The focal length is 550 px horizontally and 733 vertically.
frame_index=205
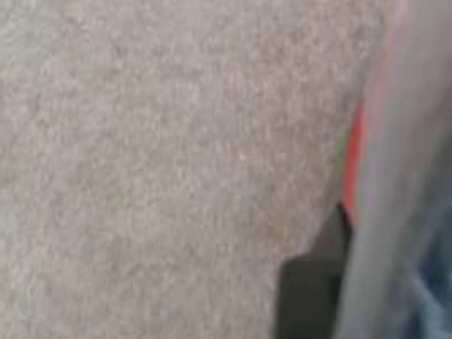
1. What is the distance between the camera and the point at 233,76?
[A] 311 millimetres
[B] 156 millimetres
[A] 311 millimetres
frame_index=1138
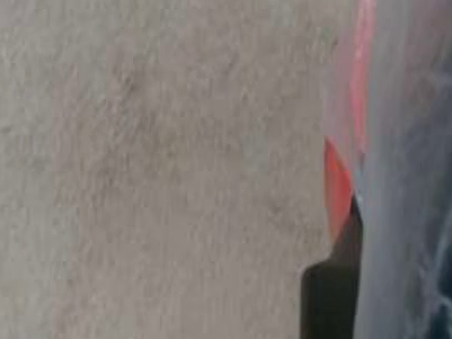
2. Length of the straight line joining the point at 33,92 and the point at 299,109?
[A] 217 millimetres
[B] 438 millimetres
[A] 217 millimetres
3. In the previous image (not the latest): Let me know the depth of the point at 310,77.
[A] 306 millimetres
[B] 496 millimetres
[A] 306 millimetres
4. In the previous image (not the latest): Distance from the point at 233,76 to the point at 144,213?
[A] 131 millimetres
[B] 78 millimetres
[B] 78 millimetres
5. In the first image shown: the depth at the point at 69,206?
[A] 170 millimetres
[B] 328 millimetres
[B] 328 millimetres
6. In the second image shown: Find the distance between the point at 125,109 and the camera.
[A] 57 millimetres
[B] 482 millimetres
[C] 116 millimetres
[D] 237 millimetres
[B] 482 millimetres
